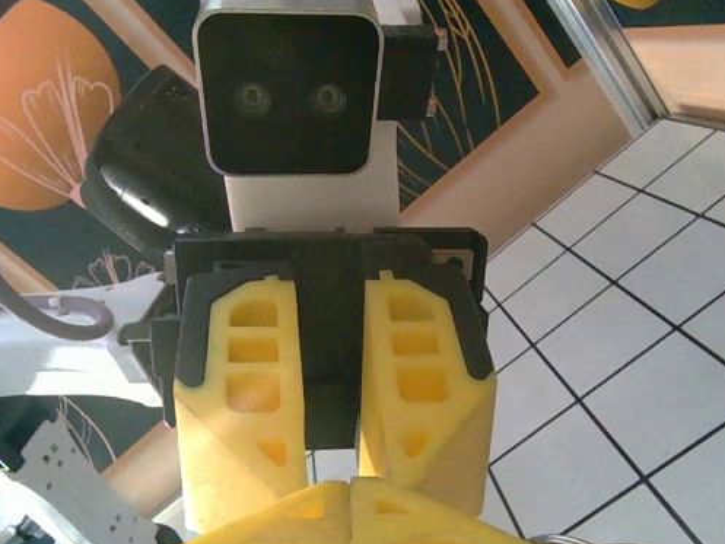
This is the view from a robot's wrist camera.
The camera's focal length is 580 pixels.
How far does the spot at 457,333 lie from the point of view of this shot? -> Close to 12.9 centimetres.
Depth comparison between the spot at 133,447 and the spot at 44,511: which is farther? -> Farther: the spot at 133,447
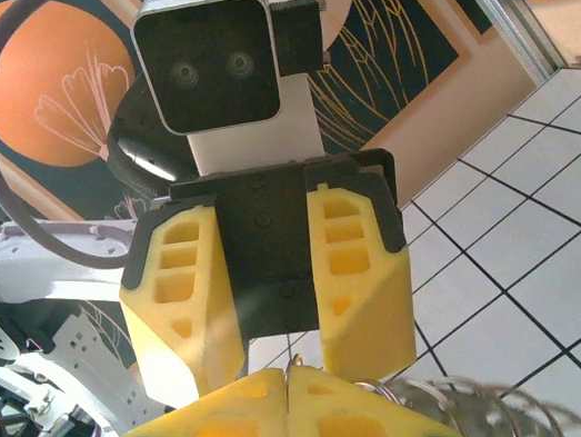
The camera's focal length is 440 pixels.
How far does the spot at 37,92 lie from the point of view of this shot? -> Close to 70.1 centimetres.
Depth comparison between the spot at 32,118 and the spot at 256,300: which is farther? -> Farther: the spot at 32,118
